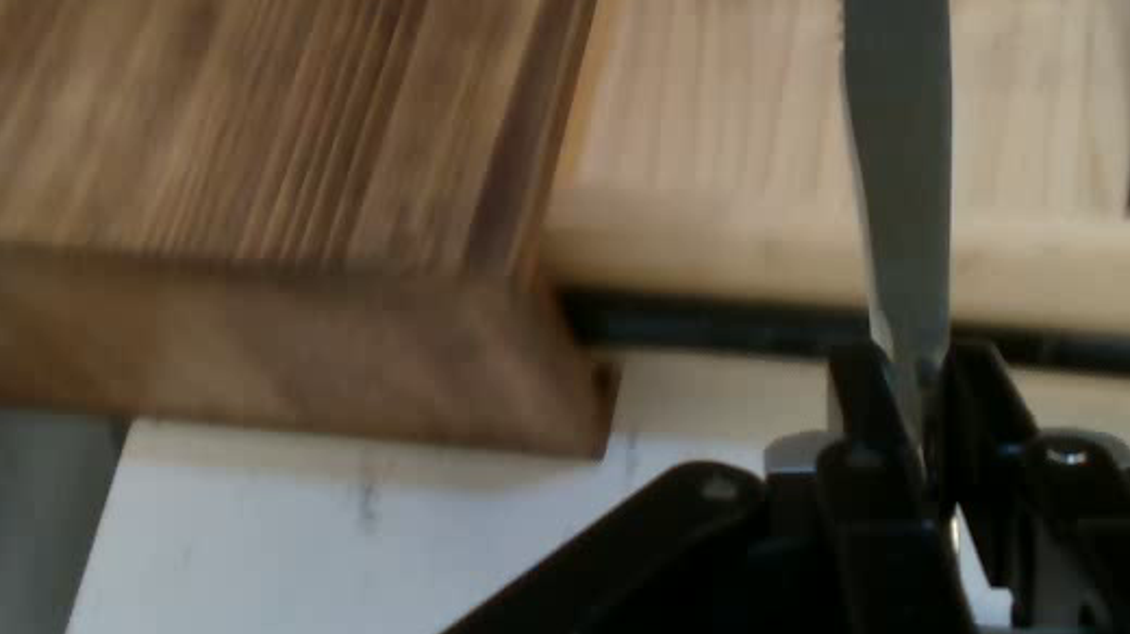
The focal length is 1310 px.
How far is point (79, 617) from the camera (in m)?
0.456
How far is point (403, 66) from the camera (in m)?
0.403
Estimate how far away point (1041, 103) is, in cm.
49.9
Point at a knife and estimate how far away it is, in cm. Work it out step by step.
Pixel: (898, 79)
Edges: (844, 52), (948, 52)
Size in the image = 948 - 844 = 104 px
Physical size ≈ 1.3 cm
Distance from the camera = focal length · physical size / size in the image = 1310 · 1.3 / 104 = 16.4 cm
